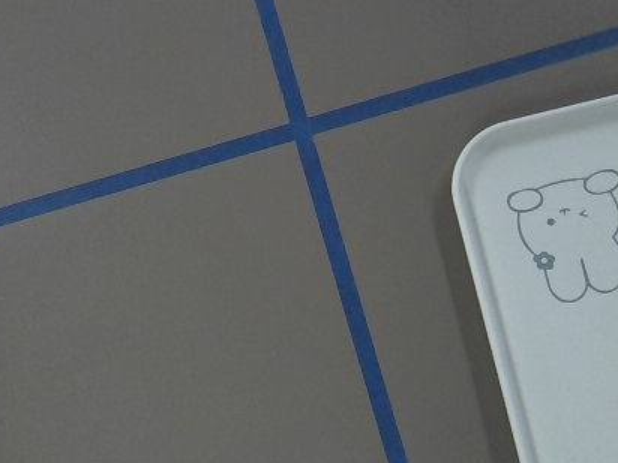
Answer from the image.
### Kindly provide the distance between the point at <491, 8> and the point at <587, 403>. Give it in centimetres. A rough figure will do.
~22 cm.

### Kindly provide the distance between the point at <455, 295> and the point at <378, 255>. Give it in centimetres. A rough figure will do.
~5 cm.

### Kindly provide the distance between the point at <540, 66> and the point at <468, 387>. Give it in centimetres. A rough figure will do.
~18 cm.

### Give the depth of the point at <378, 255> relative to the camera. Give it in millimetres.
~373 mm.

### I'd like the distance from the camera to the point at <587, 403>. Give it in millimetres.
~362 mm.

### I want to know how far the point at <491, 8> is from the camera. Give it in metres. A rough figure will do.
~0.38 m.

